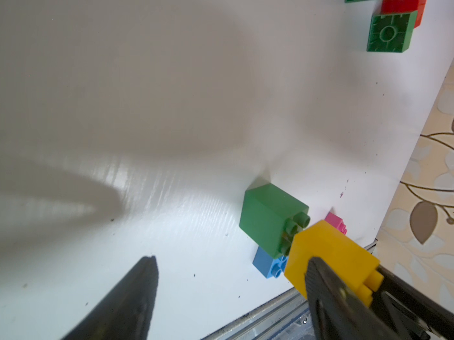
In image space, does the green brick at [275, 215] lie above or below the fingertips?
Above.
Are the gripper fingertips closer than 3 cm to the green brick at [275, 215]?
No.
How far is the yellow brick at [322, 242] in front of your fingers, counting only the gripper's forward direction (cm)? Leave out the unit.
3.2
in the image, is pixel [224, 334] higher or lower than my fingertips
Lower.
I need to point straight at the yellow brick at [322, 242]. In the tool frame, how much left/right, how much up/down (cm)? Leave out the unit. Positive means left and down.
-5.6, 2.2
